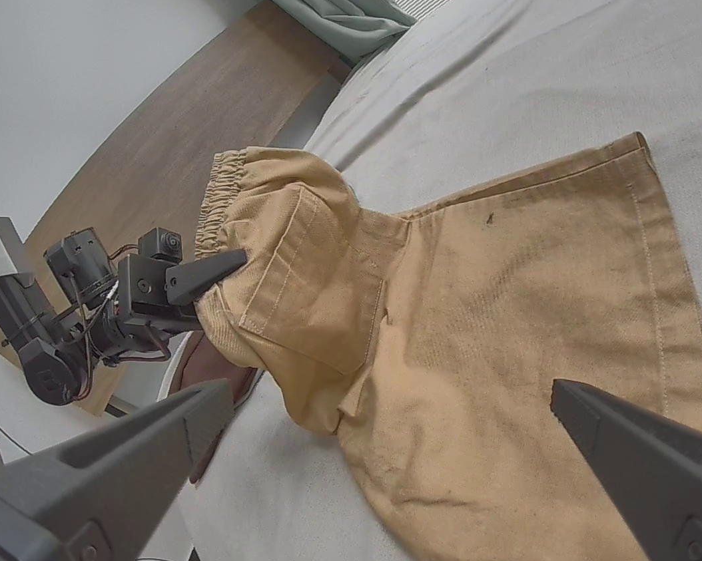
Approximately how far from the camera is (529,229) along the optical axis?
23.0 cm

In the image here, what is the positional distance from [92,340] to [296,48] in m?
1.266

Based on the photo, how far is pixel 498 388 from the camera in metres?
0.209

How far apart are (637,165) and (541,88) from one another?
0.633ft

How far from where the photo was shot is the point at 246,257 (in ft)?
0.805

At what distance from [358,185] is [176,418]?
1.679ft

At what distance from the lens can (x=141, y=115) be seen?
33.82 inches

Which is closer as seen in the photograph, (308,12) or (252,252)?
(252,252)

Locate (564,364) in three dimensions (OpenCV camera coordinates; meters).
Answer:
(0.121, 0.053, 0.179)

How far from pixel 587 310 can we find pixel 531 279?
0.049 meters

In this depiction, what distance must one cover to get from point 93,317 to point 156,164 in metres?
0.779

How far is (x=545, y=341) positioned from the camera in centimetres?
19.6

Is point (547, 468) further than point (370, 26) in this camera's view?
No

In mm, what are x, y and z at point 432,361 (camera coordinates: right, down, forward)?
(59, 61, 254)

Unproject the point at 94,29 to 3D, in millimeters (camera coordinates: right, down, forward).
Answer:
(-850, -737, 777)

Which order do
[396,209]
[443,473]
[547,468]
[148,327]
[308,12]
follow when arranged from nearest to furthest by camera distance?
[547,468]
[443,473]
[148,327]
[396,209]
[308,12]

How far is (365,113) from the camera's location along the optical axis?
0.747 metres

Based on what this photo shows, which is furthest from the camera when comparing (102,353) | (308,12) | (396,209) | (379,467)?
(308,12)

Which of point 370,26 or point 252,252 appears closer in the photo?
point 252,252

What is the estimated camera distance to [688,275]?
0.131 meters

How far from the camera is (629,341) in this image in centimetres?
15.1

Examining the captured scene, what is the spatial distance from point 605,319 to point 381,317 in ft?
0.600

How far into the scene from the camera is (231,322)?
0.230 metres
